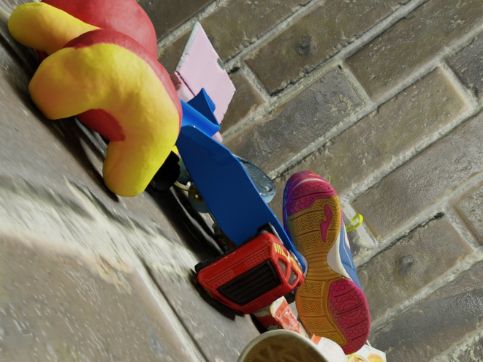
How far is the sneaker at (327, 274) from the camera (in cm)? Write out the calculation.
Edges: (296, 172), (345, 354)
Physical size parallel to the image plane ≈ 23.7 cm
Size in pixels = √((345 − 296)² + (354 − 172)²) = 188 px
Focal length ≈ 670 px
Depth = focal length × physical size / size in pixels = 670 × 23.7 / 188 = 84.5 cm
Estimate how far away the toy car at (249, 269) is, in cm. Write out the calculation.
Edges: (213, 299), (291, 252)
Physical size parallel to the image plane ≈ 8.9 cm
Size in pixels = √((291 − 213)² + (299 − 252)²) = 91 px
Depth = focal length × physical size / size in pixels = 670 × 8.9 / 91 = 65.5 cm
